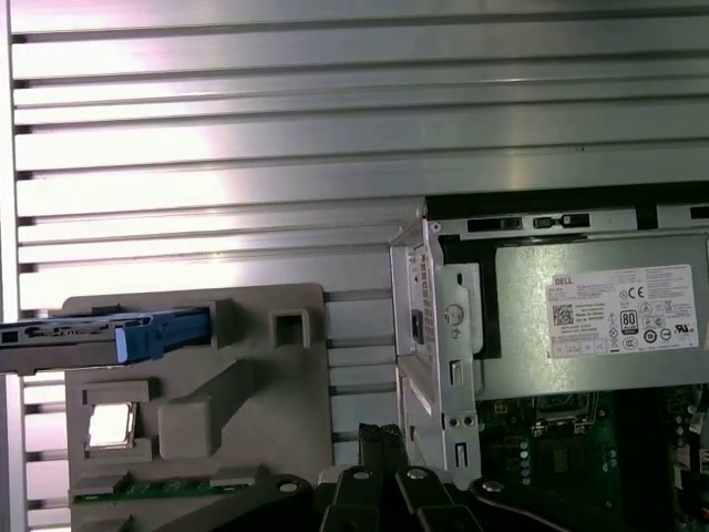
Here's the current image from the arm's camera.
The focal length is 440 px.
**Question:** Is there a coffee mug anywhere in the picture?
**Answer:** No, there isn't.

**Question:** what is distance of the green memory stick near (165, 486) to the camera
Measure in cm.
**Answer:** 34.5 centimeters.

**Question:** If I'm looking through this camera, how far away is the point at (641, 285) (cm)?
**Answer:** 22.0 centimeters.

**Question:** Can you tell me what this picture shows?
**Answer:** A black gripper hangs over a ribbed metal surface holding an opened Dell computer and a grey fixture with computer parts in it.

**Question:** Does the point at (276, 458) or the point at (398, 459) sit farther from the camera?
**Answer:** The point at (276, 458).

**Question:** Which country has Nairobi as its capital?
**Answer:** Nairobi is the capital of Kenya.

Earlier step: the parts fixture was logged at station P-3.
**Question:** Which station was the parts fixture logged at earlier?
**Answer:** The parts fixture was logged at station P-3.

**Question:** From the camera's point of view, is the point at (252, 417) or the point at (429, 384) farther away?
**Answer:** The point at (252, 417).

